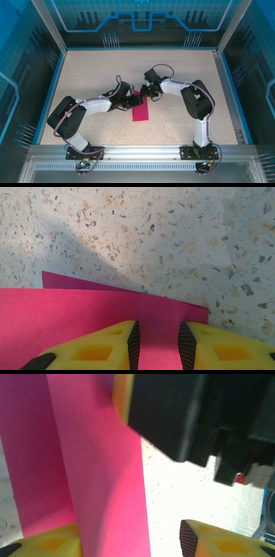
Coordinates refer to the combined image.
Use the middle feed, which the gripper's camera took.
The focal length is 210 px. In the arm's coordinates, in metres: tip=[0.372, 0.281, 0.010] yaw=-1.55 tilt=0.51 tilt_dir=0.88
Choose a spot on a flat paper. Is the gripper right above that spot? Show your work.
Flat paper: pixel (48, 321)
Spot straight below the gripper: (162, 330)
Gap right in the image ≈ -0.066 m
Gap up in the image ≈ -0.006 m, ignoring height (the point only appears above the landing spot because of the viewpoint)
Image right, in the arm's axes = (cos(yaw), sin(yaw)) = (cos(-1.55), sin(-1.55)) = (0.021, -1.000)
Image up, in the arm's axes = (-sin(yaw), cos(yaw)) = (1.000, 0.021)
Move = gap right · image right + gap up · image up = -0.066 · (0.021, -1.000) + (-0.006) · (1.000, 0.021) = (-0.007, 0.066) m
New position = tip + move = (0.372, 0.281) + (-0.007, 0.066) = (0.365, 0.347) m
Length of the move = √((-0.007)² + 0.066²) = 0.066 m
Lined up (within 0.02 m)? 0.066 ≥ 0.02, so no
